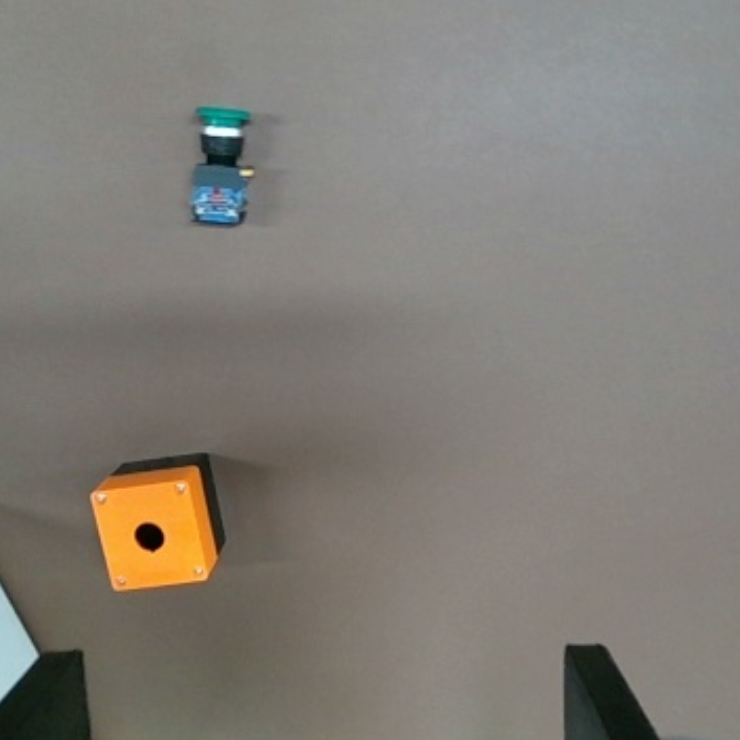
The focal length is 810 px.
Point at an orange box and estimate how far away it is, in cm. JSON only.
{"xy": [158, 514], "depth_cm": 57.8}
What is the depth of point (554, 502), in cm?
63.2
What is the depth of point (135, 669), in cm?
67.8
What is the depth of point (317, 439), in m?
0.626
